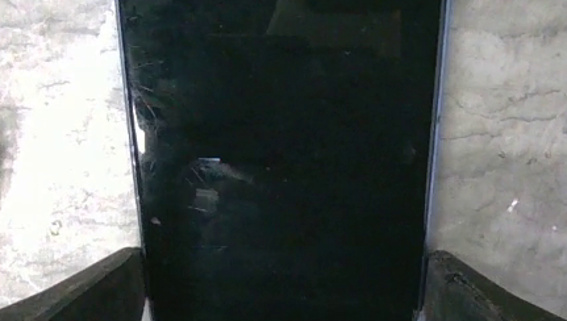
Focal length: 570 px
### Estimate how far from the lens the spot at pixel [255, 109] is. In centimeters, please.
About 13.5 centimeters.

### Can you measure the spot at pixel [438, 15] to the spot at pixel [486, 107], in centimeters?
Looks like 2.6 centimeters.

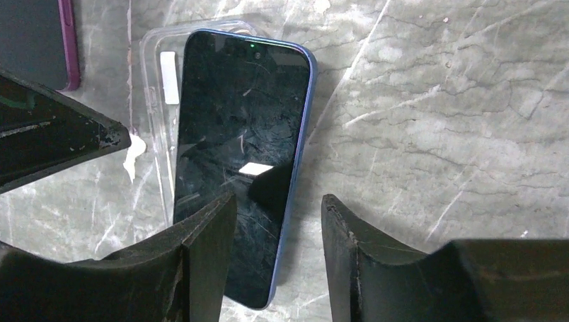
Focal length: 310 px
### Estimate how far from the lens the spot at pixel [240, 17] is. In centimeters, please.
About 16.1 centimeters.

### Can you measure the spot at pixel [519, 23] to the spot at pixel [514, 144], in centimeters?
Looks like 4.9 centimeters.

